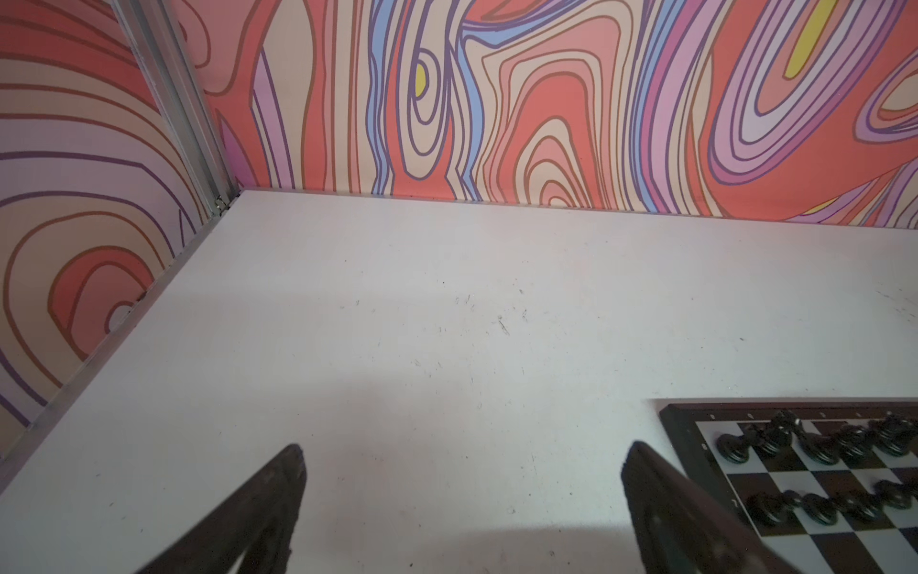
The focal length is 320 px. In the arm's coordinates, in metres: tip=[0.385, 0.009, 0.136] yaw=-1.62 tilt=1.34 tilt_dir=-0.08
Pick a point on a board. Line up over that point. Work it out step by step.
Board: pixel (839, 543)
Where the gripper would land: (432, 570)
Offset right in the picture ≈ 0.238 m
Offset up in the picture ≈ 0.011 m
Picture right, in the arm's axes = (cos(yaw), sin(yaw)) = (cos(-1.62), sin(-1.62)) = (-0.049, -0.999)
Picture up, in the arm's axes = (-sin(yaw), cos(yaw)) = (0.999, -0.049)
Move = offset right × picture right + offset up × picture up = 0.238 × (-0.049, -0.999) + 0.011 × (0.999, -0.049) = (-0.001, -0.238) m
Goal = tip + move = (0.385, 0.009) + (-0.001, -0.238) = (0.384, -0.229) m
Distance to move = √((-0.001)² + (-0.238)²) = 0.238 m
Lined up before the move (within 0.02 m)? 0.238 ≥ 0.02, so no
